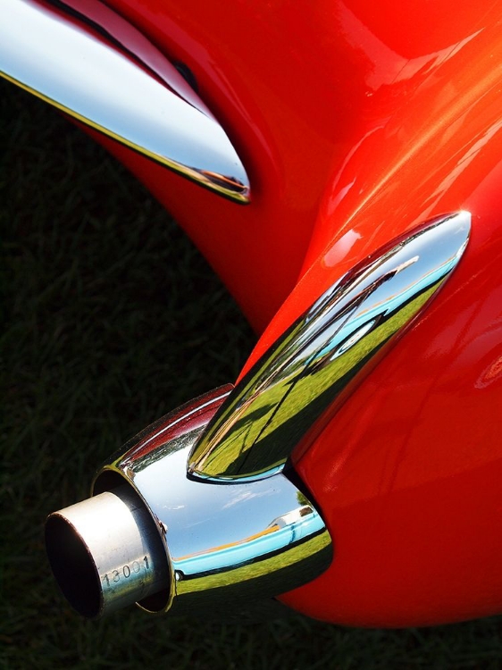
Query: What is the Euclidean distance between the chrome trim strip seen at <326, 354> and the metal cylinder seen at <106, 552>? (Unit: cm) A rough figure will do. Write numbers in words.
Result: Fifteen centimetres
Query: How far is the chrome tailpipe seen at <239, 455> from pixel <464, 253>? (Unit: cm) A rough figure will do. Write numbers in words.
Result: Fifteen centimetres
Query: Is pixel <290, 268> in front of the metal cylinder, as seen from the camera? True or false?
Result: False
Query: Camera-to-chrome tailpipe seen at <239, 455> range? (Unit: cm) A rough figure will do. Write numbers in words.
Result: Sixty-nine centimetres
